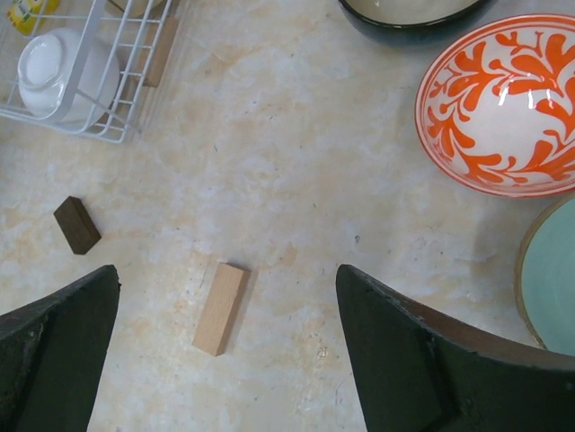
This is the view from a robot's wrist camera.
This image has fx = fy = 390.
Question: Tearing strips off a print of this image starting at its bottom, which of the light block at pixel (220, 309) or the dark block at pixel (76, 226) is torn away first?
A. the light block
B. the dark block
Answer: A

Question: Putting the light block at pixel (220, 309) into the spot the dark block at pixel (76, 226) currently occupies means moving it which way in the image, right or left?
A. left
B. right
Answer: A

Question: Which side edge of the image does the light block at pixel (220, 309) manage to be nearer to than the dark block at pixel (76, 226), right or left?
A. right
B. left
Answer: A

